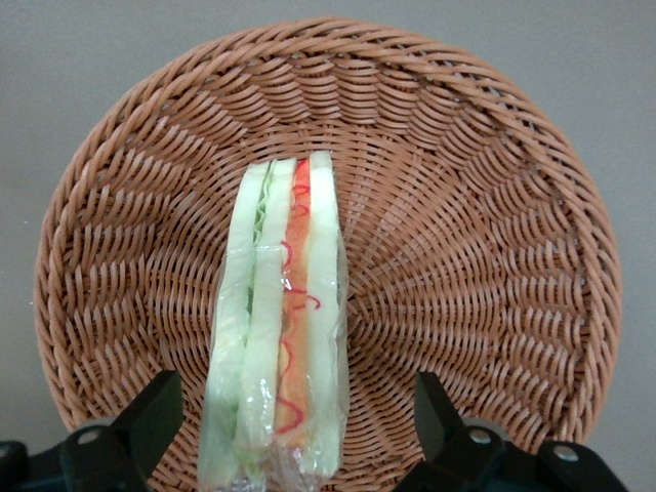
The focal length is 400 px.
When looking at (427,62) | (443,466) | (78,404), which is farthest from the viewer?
(78,404)

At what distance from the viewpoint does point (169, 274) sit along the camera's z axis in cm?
23.9

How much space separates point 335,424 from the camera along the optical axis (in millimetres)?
140

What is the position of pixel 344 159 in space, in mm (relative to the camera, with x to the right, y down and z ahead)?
(8, -52, 224)

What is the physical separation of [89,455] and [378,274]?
164mm

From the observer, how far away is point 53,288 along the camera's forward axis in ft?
0.654

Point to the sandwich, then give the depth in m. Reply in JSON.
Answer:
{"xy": [280, 328], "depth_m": 0.150}

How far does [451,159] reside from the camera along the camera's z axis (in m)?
0.219

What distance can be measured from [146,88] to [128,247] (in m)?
0.091

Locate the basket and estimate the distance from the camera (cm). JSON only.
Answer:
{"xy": [492, 224], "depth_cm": 23.1}

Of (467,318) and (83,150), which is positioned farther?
(467,318)

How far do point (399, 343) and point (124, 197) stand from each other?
175mm

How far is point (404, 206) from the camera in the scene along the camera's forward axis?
225 mm

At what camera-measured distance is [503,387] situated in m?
0.235

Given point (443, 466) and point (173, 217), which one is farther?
point (173, 217)

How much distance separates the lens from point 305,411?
0.452 ft

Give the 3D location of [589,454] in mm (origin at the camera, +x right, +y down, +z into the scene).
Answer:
(62, 49, 95)

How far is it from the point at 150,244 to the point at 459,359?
7.79 inches

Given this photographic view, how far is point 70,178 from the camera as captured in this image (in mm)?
190
